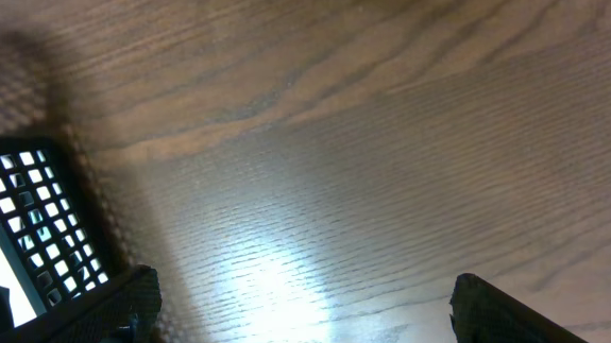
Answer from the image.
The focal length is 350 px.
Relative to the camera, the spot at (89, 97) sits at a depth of 25.3 cm.
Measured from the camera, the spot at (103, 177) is 26.4 cm away.
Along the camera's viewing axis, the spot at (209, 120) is 25.3 cm out.
